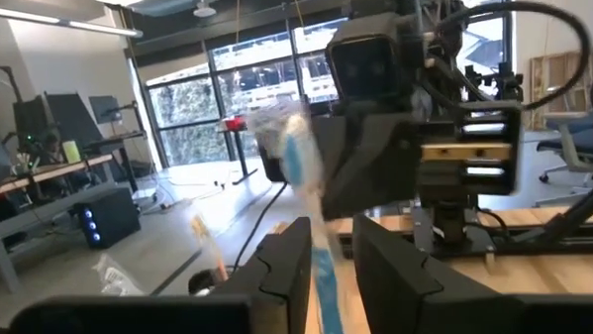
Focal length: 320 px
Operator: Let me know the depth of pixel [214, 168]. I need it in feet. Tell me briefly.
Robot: Looks like 17.1ft.
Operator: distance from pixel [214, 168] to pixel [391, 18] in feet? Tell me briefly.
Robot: I get 17.0ft.
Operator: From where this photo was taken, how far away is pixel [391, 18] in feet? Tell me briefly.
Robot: The depth is 0.7ft.
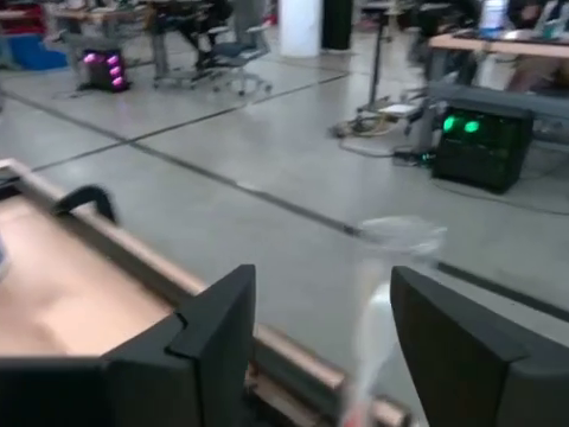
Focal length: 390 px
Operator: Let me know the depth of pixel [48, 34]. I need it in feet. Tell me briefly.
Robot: Looks like 18.2ft.
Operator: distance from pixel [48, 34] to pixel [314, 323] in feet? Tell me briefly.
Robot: I get 20.2ft.
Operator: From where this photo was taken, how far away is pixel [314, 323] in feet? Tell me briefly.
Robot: The depth is 4.9ft.
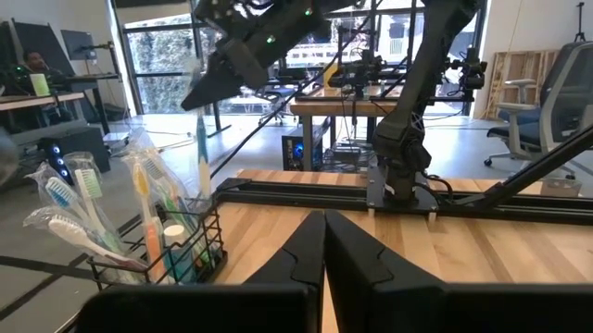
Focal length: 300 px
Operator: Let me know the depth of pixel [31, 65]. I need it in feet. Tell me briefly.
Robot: Looks like 10.6ft.
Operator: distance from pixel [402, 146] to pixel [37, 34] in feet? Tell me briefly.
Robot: I get 14.6ft.
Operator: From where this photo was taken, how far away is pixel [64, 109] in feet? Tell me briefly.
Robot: The depth is 10.8ft.
